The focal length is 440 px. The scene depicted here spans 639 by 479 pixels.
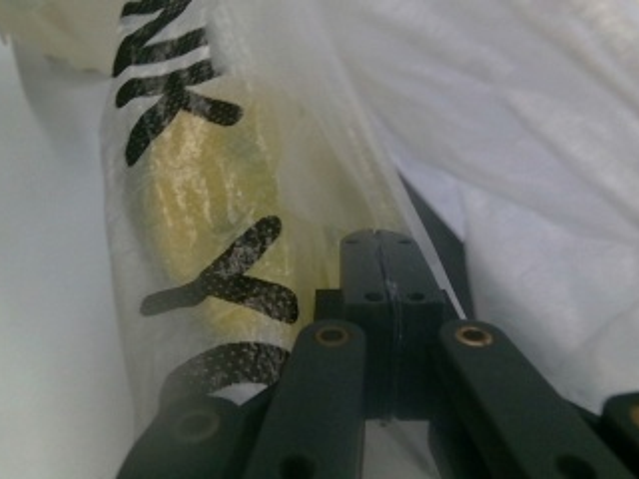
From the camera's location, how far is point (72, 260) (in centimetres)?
21.0

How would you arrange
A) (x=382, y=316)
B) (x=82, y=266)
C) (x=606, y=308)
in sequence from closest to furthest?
(x=382, y=316), (x=606, y=308), (x=82, y=266)

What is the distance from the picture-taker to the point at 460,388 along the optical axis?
0.061 metres

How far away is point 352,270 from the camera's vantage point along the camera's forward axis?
9.2 centimetres

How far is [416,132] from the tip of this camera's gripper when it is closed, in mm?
145

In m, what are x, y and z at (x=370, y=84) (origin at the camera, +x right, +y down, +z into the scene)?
(0.030, -0.091, 0.254)

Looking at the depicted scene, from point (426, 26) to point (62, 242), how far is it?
242mm

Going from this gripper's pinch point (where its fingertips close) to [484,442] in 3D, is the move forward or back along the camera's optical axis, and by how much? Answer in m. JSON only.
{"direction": "back", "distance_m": 0.059}

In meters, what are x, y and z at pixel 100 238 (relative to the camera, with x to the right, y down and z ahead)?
(-0.106, -0.001, 0.215)

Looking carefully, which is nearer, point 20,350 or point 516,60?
point 20,350

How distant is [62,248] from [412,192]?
0.564 feet

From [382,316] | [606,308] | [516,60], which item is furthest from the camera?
[516,60]

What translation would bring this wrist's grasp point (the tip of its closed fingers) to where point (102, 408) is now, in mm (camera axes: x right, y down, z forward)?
(-99, 61, 63)

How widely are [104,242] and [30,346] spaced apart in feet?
0.177

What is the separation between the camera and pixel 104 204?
214mm

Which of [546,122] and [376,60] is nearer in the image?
[546,122]

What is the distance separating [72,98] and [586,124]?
0.982 ft

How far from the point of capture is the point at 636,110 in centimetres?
23.9

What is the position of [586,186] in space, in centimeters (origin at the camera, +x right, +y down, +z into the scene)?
(13.4, -2.7, 21.2)

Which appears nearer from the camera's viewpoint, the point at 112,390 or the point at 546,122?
the point at 112,390

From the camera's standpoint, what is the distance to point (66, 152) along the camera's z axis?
24.5cm

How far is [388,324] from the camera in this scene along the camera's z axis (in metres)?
0.081

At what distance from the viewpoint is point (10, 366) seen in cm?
18.7

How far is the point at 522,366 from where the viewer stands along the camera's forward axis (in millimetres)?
62

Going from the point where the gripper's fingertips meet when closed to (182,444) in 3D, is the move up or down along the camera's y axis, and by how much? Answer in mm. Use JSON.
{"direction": "down", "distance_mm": 18}

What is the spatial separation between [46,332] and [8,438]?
1.66 inches

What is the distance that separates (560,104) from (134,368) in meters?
0.258
